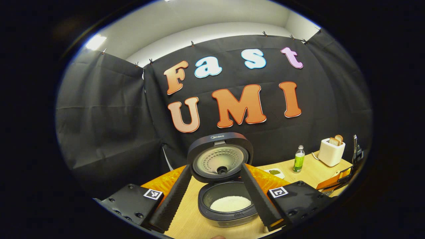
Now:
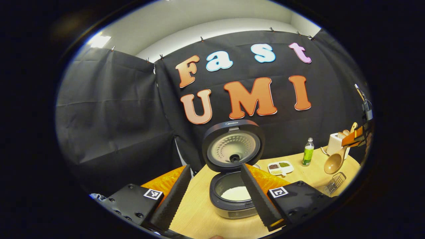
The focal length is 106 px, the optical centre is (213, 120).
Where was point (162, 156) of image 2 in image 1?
[150, 164]
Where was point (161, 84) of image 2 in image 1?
[149, 91]
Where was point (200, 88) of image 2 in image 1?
[188, 95]
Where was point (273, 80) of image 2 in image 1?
[263, 87]
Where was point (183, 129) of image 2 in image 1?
[170, 137]
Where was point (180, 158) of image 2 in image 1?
[169, 166]
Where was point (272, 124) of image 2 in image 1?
[261, 132]
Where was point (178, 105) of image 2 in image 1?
[165, 112]
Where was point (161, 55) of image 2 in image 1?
[150, 60]
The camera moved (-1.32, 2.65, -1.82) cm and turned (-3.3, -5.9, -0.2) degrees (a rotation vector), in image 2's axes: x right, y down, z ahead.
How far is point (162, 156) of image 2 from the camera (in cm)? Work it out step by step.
In image 1: (150, 164)
Lens distortion: too large to triangulate
Depth by eye ≈ 86.1 cm
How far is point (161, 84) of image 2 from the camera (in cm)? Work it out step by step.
In image 1: (149, 91)
Lens distortion: too large to triangulate
Depth by eye ≈ 101.1 cm
